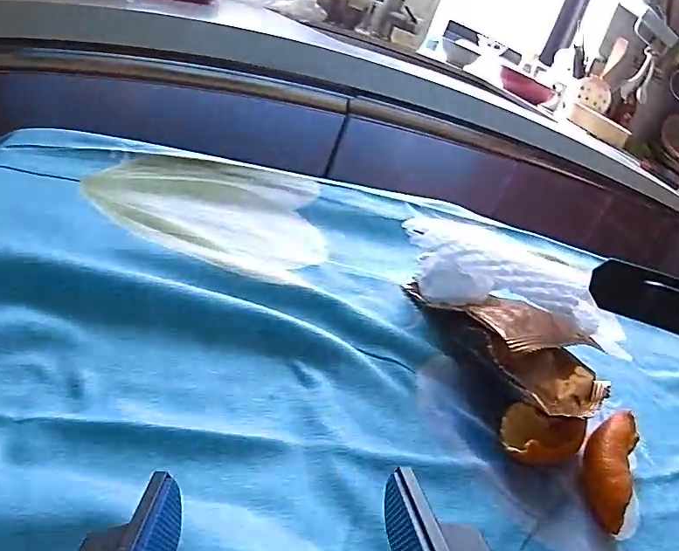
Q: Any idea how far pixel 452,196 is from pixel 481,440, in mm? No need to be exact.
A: 631 millimeters
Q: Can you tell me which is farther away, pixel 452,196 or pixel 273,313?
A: pixel 452,196
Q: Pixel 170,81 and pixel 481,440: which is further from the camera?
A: pixel 170,81
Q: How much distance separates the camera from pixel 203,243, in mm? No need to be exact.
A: 290 millimeters
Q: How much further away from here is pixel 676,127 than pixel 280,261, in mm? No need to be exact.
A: 1504 millimeters
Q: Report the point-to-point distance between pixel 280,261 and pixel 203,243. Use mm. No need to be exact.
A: 46 millimeters
